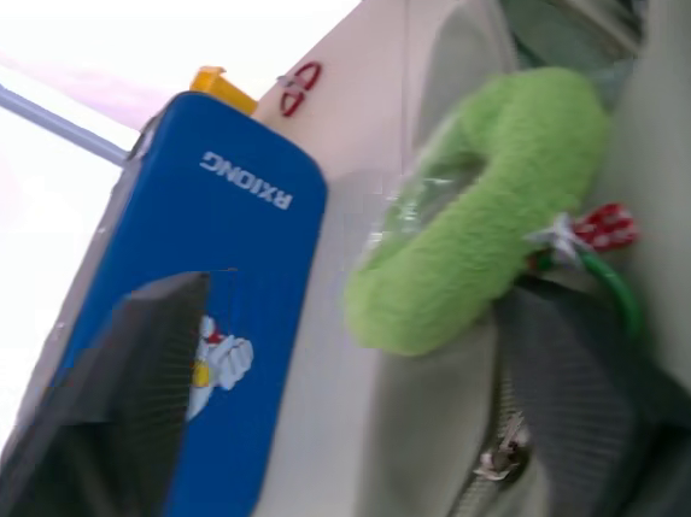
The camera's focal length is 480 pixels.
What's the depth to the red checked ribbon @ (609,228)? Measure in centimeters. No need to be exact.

Maybe 9 cm.

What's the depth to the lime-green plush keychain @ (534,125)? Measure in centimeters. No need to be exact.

Maybe 10 cm.

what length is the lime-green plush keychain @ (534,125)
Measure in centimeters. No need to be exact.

Maybe 7 cm.

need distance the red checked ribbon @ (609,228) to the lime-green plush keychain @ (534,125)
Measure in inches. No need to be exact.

That's roughly 1 in.

